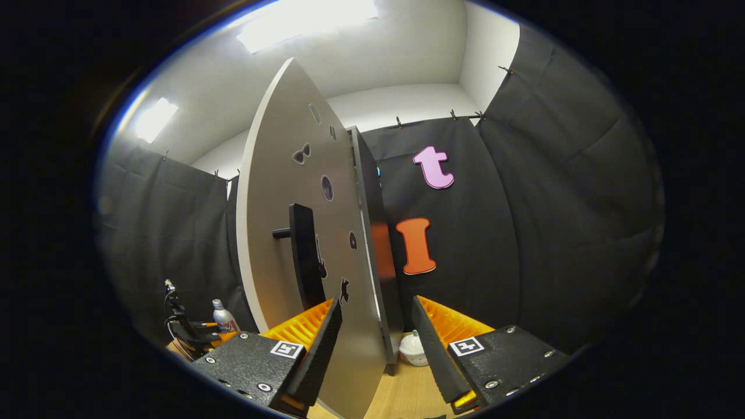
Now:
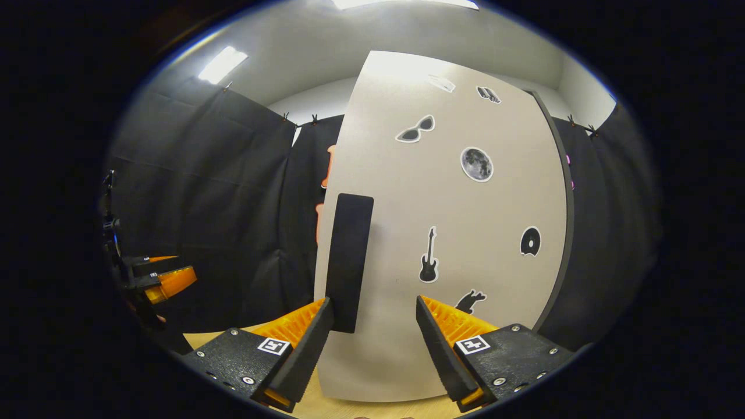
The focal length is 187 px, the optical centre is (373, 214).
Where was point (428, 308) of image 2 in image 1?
on the gripper
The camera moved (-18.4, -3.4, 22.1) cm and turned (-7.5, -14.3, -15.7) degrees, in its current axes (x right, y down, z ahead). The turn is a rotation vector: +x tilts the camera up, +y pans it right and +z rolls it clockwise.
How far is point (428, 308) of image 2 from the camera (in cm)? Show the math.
In image 1: it moves with the camera, so can't triangulate
Depth by eye: about 11.6 cm
